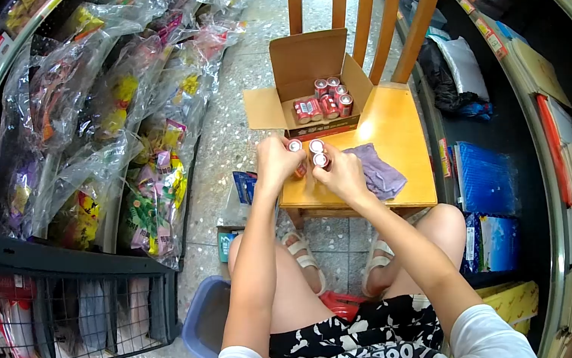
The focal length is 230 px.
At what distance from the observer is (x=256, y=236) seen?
0.358m

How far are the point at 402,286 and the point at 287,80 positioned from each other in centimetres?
55.9

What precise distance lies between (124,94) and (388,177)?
82.5 centimetres

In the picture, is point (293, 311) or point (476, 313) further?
point (293, 311)

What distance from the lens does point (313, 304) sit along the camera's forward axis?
451 millimetres

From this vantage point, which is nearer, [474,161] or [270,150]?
[270,150]

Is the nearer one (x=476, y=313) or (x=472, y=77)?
(x=476, y=313)

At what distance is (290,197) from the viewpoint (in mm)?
516

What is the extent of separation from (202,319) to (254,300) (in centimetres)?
62.4

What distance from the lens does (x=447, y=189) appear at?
0.733 meters

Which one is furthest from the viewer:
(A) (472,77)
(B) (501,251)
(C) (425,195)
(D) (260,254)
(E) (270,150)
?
(A) (472,77)

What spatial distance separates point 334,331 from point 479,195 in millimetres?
668

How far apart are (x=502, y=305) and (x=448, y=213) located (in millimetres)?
449

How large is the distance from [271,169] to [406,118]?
1.385ft

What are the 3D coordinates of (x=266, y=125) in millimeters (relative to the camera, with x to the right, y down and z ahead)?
(-43, -114, 487)

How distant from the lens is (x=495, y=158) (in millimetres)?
652

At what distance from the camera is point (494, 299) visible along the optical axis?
418 millimetres

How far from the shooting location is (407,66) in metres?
0.528

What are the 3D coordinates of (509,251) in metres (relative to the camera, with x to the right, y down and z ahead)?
(0.812, 0.251, 0.523)

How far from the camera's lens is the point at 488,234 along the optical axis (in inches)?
22.01

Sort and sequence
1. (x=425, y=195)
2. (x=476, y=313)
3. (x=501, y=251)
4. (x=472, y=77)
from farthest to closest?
(x=472, y=77)
(x=501, y=251)
(x=425, y=195)
(x=476, y=313)

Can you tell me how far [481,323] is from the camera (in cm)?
16.1

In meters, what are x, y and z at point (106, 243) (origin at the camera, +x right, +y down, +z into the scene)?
(-0.507, 0.165, 0.488)
